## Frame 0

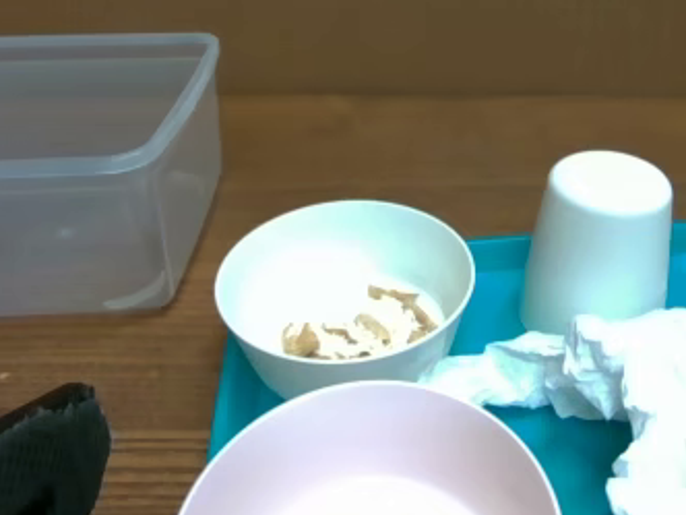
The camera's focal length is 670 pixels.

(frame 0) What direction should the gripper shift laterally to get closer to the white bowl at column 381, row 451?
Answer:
Left.
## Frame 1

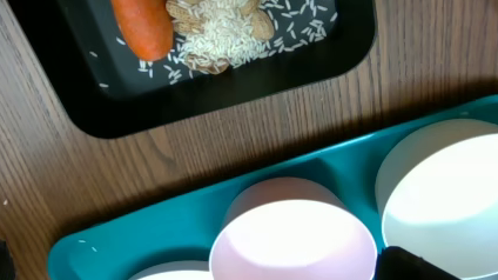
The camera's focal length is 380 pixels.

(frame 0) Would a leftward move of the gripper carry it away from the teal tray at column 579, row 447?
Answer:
Yes.
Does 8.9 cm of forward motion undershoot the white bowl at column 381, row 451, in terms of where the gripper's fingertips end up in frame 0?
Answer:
Yes.
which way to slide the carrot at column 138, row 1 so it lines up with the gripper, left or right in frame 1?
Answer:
Right.
